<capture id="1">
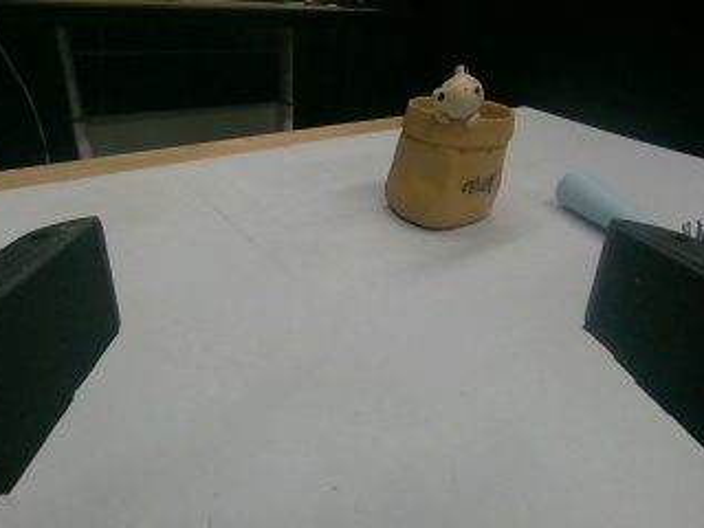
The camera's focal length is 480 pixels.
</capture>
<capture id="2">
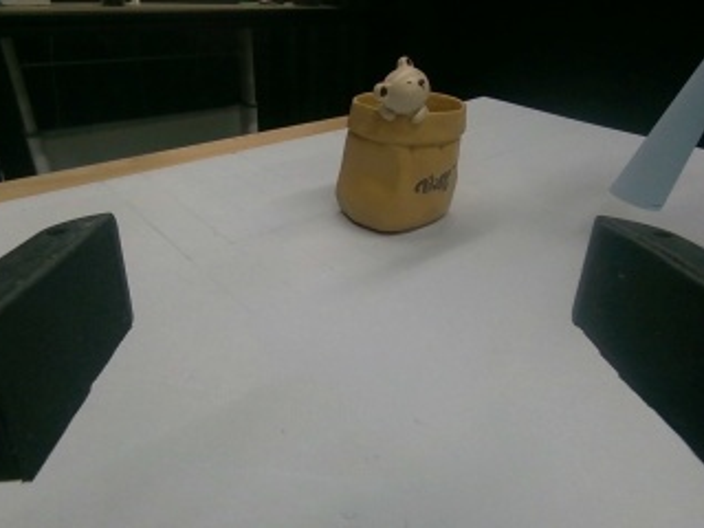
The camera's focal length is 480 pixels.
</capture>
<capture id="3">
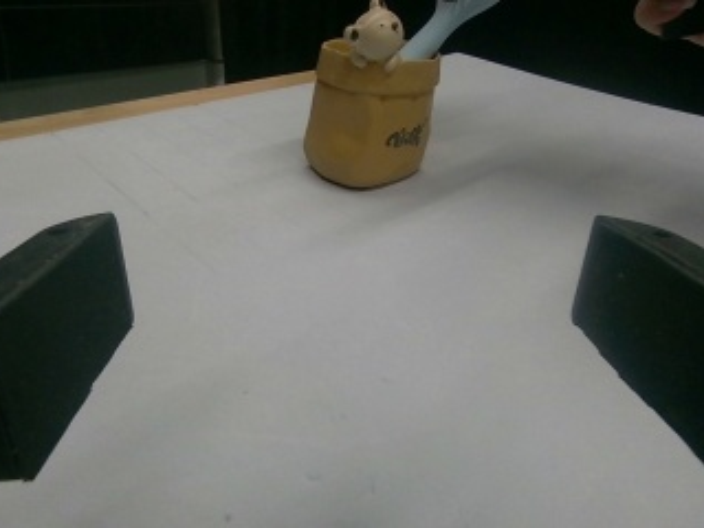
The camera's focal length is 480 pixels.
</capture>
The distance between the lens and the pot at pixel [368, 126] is 28 centimetres.
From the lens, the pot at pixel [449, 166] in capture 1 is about 32 centimetres away.
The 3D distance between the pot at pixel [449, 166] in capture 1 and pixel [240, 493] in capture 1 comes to 24 centimetres.
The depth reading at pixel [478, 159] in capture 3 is 37 centimetres.
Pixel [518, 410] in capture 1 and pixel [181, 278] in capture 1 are 18 centimetres apart.
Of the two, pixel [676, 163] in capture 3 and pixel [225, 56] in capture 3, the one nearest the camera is pixel [676, 163] in capture 3.
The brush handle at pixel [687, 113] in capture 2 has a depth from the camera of 27 centimetres.
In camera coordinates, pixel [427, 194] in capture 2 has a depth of 31 centimetres.
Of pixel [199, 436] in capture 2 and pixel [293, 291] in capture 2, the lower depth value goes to pixel [199, 436] in capture 2.
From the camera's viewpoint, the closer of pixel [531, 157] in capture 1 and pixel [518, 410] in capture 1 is pixel [518, 410] in capture 1.
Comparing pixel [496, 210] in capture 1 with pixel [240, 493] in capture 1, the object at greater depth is pixel [496, 210] in capture 1.
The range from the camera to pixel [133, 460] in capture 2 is 16 centimetres.
